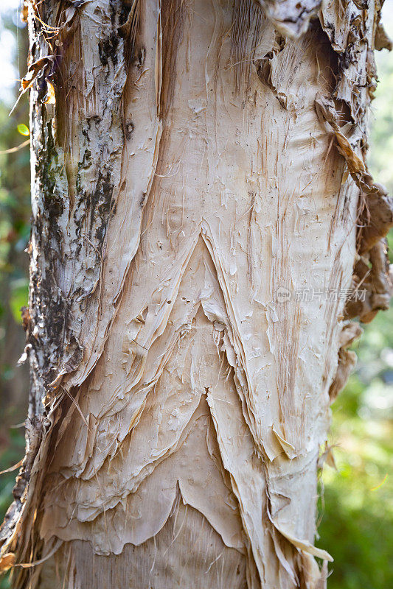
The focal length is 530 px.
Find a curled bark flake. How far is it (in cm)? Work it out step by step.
Position in the image: (345, 358)
Edge pixels: (332, 402), (353, 322)
Size in pixels = √((353 - 332)² + (402 - 322)²) = 83 px
Actual size ≈ 8.0 cm
Distance = focal length × actual size / size in pixels = 530 × 8.0 / 83 = 51.1 cm
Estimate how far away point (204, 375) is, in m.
0.40
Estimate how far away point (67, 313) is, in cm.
40.5
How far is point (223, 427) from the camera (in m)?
0.40
